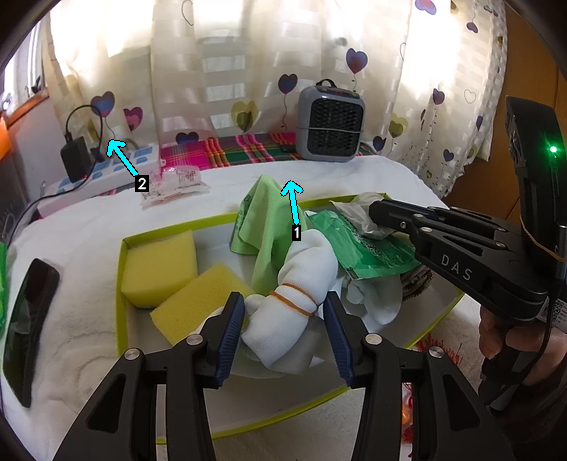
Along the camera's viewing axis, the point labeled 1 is 28.8 centimetres out.
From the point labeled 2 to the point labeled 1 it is 33.4 centimetres.
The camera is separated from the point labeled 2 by 27.3 centimetres.
